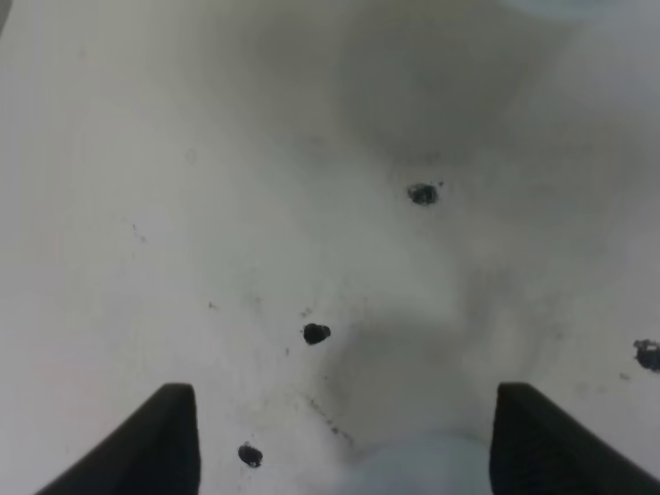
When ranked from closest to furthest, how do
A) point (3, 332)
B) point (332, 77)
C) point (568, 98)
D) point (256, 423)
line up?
point (568, 98)
point (332, 77)
point (256, 423)
point (3, 332)

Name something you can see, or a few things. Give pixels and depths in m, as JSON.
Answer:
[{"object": "teapot", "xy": [418, 466], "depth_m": 0.224}]

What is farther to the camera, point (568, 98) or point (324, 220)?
point (324, 220)

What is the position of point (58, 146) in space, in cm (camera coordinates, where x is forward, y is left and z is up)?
(27.3, 12.0, 4.6)

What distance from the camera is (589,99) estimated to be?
0.580 feet

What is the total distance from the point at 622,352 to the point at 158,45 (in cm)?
19.3

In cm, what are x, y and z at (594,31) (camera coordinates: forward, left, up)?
(17.3, -7.1, 6.1)

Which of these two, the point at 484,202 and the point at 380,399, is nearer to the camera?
the point at 484,202

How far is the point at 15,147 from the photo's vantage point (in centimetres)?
28.6

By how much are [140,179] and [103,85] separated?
0.04 metres

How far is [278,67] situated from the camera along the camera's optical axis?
0.22m

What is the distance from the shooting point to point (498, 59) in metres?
0.18

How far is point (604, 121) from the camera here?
176mm

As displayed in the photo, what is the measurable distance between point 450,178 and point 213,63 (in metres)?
0.10

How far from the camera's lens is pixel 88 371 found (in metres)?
0.29

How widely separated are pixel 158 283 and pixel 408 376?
0.372ft

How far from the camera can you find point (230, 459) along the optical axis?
264 millimetres

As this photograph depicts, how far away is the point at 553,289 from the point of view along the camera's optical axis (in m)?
0.19
